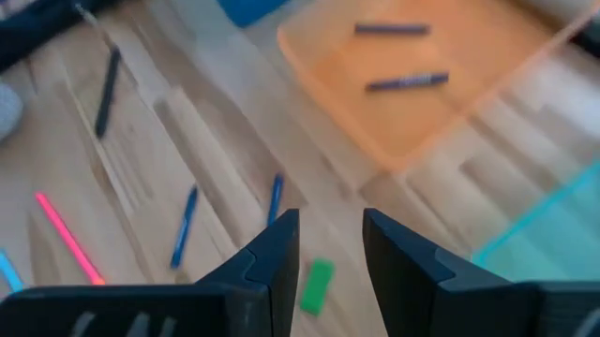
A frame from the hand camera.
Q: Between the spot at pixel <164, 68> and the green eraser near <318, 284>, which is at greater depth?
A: The spot at pixel <164, 68> sits farther back.
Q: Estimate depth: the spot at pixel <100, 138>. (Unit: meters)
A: Somewhere near 0.387 meters.
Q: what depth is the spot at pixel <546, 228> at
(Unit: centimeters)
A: Its depth is about 27.0 centimeters.
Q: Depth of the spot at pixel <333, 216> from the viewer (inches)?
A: About 12.0 inches.
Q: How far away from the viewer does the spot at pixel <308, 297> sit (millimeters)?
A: 280 millimeters.
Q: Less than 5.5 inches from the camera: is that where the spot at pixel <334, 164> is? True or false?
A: false
